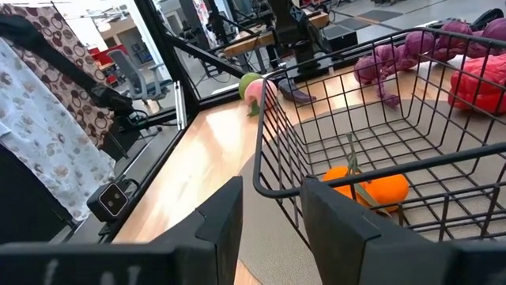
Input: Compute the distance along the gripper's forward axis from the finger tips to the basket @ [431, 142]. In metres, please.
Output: approx. 0.212 m
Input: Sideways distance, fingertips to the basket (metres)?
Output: right 0.225 m
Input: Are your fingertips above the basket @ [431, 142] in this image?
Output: no
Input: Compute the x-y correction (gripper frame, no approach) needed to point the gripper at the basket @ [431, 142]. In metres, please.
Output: right 0.225 m / down 0.060 m
